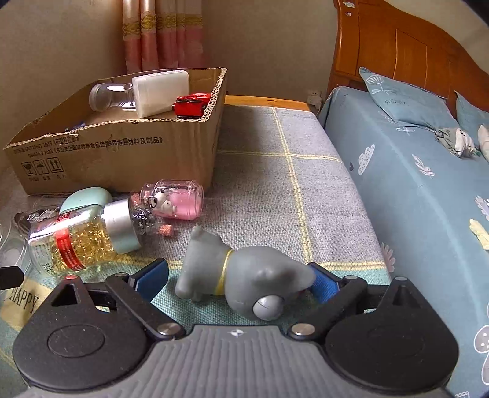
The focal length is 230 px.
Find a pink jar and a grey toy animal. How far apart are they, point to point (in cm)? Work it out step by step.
Pink jar: pixel (180, 202), depth ≈ 17.7 cm
Grey toy animal: pixel (244, 269), depth ≈ 10.2 cm
Offset in the image plane ≈ 5.9 cm
Depth offset = 17.7 - 10.2 = 7.5 cm
Distance = √(offset in the image plane² + depth offset²) = √(5.9² + 7.5²) = 9.5 cm
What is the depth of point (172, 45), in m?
0.630
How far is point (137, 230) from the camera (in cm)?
15.1
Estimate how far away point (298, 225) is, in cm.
19.3
